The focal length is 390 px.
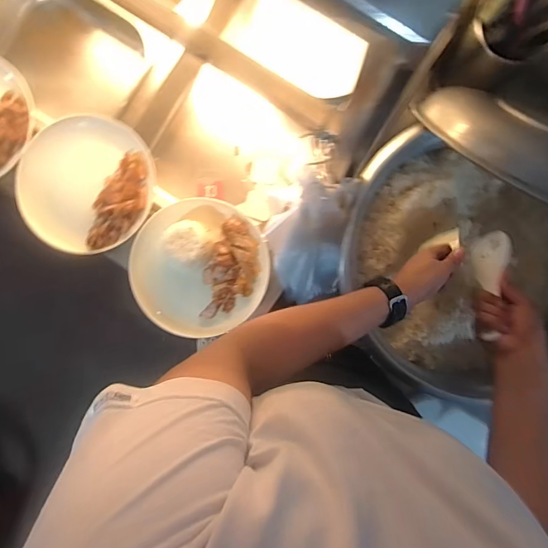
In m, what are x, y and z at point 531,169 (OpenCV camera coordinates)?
(0.293, -0.118, 0.444)

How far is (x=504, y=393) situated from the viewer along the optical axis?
47.7cm

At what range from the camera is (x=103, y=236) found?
25.47 inches

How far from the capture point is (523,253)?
641mm

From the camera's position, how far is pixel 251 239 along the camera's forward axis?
2.094ft

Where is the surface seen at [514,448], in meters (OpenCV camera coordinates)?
(0.289, 0.209, 0.457)

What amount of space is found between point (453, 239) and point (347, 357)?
0.23 m

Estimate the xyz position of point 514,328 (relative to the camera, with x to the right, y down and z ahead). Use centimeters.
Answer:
(30.7, 6.9, 49.1)

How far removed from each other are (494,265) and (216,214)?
0.43 meters

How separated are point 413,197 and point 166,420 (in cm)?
49.1

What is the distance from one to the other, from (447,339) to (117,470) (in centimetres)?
54.0

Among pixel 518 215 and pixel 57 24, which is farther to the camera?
pixel 57 24

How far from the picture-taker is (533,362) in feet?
1.52

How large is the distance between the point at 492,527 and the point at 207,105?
99.5 cm

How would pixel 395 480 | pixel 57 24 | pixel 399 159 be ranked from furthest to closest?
pixel 57 24 → pixel 399 159 → pixel 395 480

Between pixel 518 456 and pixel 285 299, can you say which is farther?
pixel 285 299

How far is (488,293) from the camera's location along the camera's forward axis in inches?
21.20

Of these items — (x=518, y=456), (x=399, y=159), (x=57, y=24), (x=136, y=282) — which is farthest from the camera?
(x=57, y=24)

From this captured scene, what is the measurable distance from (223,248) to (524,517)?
49.9 centimetres

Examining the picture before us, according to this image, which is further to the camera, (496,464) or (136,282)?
(136,282)

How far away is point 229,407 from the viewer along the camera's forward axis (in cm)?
27.9

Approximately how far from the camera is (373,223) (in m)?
0.59

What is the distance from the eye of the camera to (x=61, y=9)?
0.76 metres
